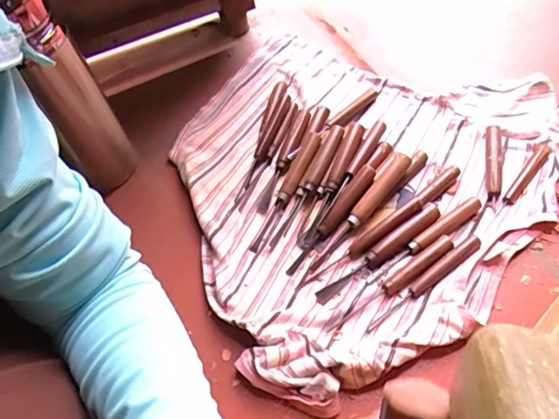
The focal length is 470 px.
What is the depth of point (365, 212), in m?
0.577
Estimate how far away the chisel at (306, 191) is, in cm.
61.0
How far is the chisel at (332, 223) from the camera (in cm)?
57.7
